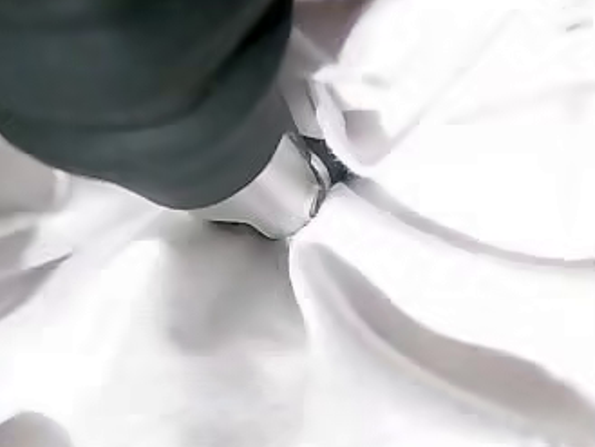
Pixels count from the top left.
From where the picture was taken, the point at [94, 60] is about 6.3 centimeters away.
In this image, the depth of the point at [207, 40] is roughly 6.6 centimeters.
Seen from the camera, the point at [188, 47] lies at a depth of 6.6 centimeters.
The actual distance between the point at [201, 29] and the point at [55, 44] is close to 1.5 centimeters.
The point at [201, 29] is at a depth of 6.5 centimeters.
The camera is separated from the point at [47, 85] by 6.7 centimeters.
